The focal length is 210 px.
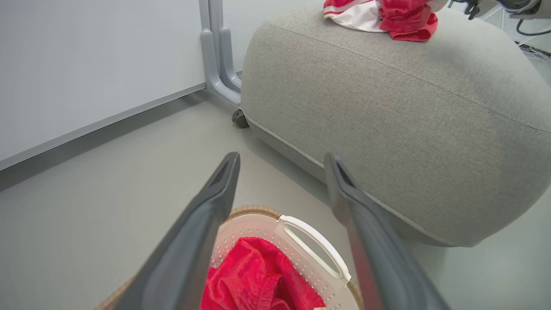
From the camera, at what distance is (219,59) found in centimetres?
66.8

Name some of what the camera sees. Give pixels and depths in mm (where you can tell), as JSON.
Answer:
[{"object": "red jersey", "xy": [378, 14], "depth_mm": 331}, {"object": "caster", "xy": [240, 119]}, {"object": "red garment", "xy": [253, 275], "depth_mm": 292}, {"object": "grey seat", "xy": [387, 107], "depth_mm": 301}]

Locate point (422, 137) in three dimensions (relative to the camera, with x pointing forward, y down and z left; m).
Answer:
(0.286, -0.016, -0.202)

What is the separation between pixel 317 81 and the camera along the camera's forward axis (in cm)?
35.0

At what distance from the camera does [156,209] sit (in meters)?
0.44

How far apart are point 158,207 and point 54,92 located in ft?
1.02

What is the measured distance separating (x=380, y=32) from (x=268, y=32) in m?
0.20

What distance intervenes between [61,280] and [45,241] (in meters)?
0.09

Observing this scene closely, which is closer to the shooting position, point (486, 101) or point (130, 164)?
point (486, 101)

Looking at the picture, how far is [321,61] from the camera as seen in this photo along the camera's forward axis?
1.124 feet

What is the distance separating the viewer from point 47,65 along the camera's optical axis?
14.49 inches

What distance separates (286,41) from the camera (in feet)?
1.23

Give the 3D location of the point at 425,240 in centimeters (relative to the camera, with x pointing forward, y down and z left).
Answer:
(36.8, 16.4, -26.9)

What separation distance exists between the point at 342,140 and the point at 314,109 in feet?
0.24

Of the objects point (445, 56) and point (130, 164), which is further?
point (130, 164)

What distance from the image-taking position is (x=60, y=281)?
323 mm

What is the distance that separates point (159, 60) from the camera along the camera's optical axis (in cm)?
53.5
